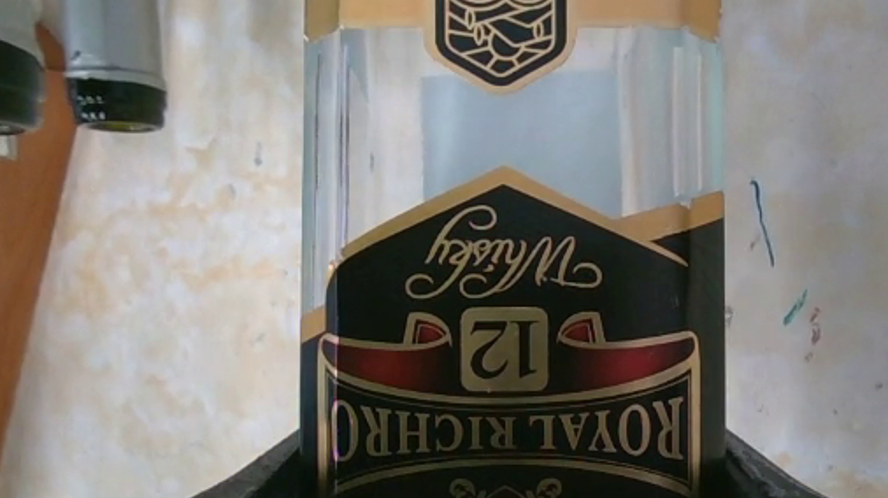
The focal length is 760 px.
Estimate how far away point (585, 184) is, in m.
0.10
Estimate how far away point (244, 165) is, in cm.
34.0
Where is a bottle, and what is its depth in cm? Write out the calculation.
Position in the image: (516, 305)
Edge pixels: (302, 324), (723, 324)
Apparent size = 723 - 302 = 421 px
Physical size ≈ 6.0 cm
Distance = focal length · physical size / apparent size = 760 · 6.0 / 421 = 10.8 cm
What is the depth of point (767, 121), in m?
0.21
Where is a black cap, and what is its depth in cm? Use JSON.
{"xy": [120, 106], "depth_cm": 23.7}
